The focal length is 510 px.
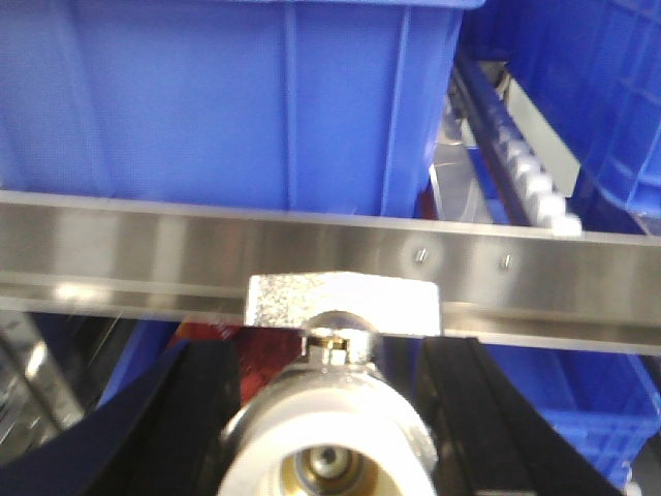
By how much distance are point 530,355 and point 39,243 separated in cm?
81.9

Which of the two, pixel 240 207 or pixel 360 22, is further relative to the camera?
pixel 240 207

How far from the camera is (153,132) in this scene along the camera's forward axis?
12.84 inches

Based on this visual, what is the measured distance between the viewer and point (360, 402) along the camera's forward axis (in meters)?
0.090

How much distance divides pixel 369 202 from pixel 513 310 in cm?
12.9

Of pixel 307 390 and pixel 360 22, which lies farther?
pixel 360 22

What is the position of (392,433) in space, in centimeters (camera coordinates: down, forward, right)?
(3.4, 8.4, 1.2)

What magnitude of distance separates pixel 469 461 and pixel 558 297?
1.050 ft

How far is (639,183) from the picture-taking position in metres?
0.355

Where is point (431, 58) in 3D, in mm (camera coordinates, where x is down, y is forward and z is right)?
(-93, 285, 63)

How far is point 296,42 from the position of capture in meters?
0.287

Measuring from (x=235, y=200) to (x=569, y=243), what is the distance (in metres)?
0.226

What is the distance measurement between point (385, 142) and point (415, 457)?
26.1 centimetres

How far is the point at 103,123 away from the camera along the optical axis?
0.324 metres

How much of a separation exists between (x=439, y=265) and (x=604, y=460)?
0.626m

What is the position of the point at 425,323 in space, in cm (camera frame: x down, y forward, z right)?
(2.5, 13.1, 2.7)

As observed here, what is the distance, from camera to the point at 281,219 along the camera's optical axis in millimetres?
357

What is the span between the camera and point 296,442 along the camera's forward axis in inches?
3.28

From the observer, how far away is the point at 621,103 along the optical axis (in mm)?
383

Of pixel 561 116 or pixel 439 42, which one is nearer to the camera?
pixel 439 42

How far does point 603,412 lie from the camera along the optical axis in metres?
0.823

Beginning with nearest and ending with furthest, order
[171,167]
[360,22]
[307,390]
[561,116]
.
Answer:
[307,390] → [360,22] → [171,167] → [561,116]

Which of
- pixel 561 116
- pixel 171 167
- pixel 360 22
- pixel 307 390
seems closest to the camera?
pixel 307 390
